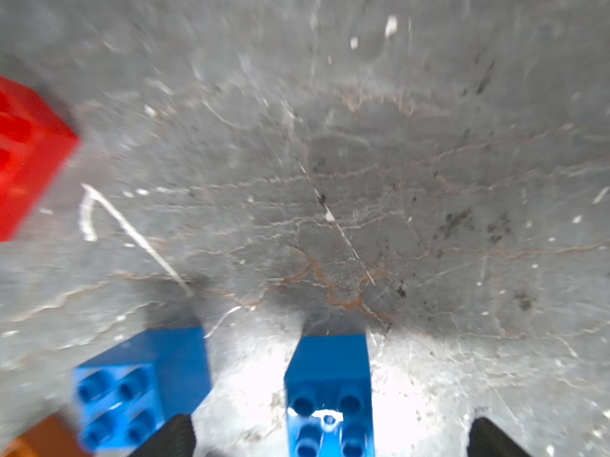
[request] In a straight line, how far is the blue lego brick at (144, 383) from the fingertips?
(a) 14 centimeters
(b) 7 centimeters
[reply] (b)
